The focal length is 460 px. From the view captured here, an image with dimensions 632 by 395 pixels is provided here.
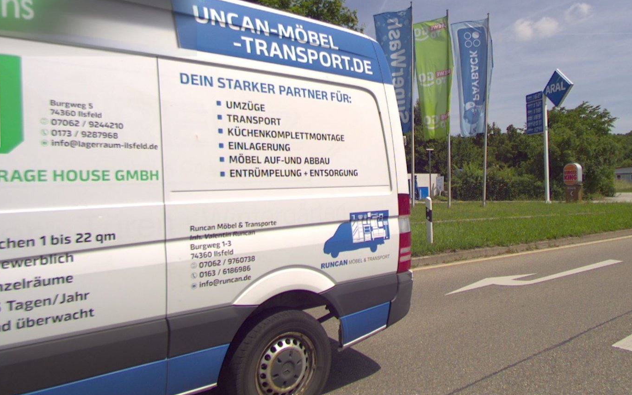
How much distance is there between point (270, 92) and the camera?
2.90m

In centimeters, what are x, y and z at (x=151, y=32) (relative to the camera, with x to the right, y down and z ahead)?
(-89, -87, 254)

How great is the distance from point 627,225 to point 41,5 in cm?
1506

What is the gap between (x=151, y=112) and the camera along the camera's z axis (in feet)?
8.21

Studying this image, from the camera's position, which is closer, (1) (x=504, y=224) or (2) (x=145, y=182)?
(2) (x=145, y=182)

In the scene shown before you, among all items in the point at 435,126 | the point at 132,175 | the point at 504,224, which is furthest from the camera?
the point at 435,126

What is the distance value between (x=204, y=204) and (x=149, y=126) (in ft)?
2.23

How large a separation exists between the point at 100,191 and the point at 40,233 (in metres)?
0.30

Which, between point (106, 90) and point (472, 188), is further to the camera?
point (472, 188)

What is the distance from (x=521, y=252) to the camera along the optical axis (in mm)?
9687

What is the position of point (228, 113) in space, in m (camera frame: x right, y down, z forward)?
(-0.51, -0.48, 2.74)

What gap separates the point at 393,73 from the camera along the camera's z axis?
351 centimetres

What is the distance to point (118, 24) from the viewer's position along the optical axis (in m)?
2.43

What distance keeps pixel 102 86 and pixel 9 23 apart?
1.44ft

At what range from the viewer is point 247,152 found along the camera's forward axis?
2781 millimetres

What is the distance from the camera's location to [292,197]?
9.57 feet

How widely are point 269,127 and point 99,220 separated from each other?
42.0 inches

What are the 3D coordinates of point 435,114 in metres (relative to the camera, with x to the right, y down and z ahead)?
(6.05, -4.07, 22.70)

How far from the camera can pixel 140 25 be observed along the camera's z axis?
98.9 inches

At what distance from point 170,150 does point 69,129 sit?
1.55 ft

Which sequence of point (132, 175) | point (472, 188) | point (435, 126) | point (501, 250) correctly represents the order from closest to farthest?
point (132, 175) < point (501, 250) < point (435, 126) < point (472, 188)

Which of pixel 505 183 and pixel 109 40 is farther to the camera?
pixel 505 183

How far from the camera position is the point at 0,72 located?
2.15m
